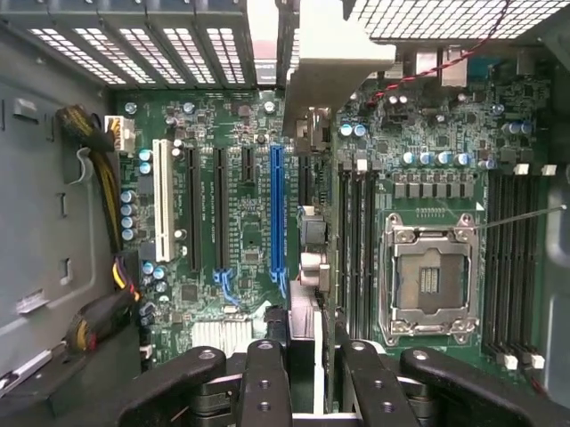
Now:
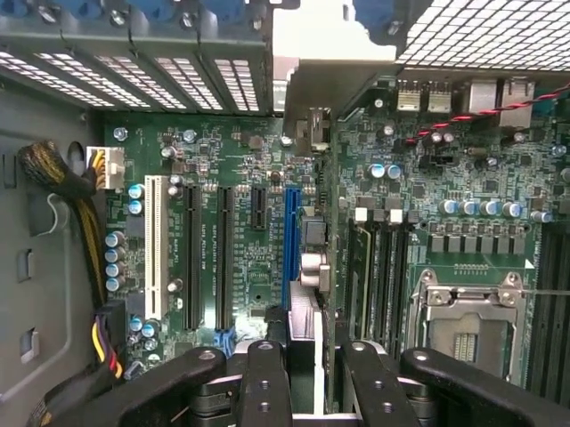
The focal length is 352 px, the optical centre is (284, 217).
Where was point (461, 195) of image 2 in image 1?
[419, 149]
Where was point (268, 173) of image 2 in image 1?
[255, 136]
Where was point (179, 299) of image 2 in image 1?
[184, 247]
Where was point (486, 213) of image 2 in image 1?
[439, 162]
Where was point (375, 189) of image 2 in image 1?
[345, 146]
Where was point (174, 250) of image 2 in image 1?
[178, 205]
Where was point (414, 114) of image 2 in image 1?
[375, 82]
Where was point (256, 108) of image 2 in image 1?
[243, 80]
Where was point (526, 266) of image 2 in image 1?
[477, 208]
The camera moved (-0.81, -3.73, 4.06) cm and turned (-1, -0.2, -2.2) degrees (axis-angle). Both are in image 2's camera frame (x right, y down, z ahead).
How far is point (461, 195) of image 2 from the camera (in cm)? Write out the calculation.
Match in image 1: (419, 149)
Lens distortion: small
Without the rotation = (419, 149) rotated by (1, 0.2, 2.2) degrees = (424, 148)
Parallax in y = 148 - 195 = -47 px
Pixels from centre = 148 - 217 = -69 px
Depth = (focal length * move down - pixels from centre * move ahead) / parallax = (352 * (-3.73) - (-69) * 4.06) / (-47) = (-1312.96 - (-280.14)) / (-47) = -1032.82 / (-47) = 22.0 cm
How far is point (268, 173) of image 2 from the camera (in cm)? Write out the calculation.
Match in image 1: (255, 136)
Lens distortion: small
Without the rotation = (255, 136) rotated by (1, 0.2, 2.2) degrees = (259, 128)
Parallax in y = 128 - 173 = -45 px
Pixels from centre = 128 - 217 = -89 px
Depth = (focal length * move down - pixels from centre * move ahead) / parallax = (352 * (-3.73) - (-89) * 4.06) / (-45) = (-1312.96 - (-361.34)) / (-45) = -951.62 / (-45) = 21.1 cm
